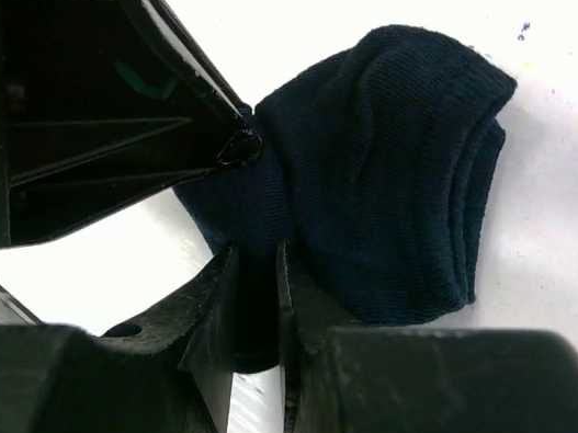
- the socks near (387,170) depth value (mm): 130
- the point at (363,181) depth from viewpoint (mm): 133
- estimated depth of the point at (140,305) (mm): 179
- distance from camera to the point at (168,286) (mm): 175
- the point at (279,159) depth (mm): 143
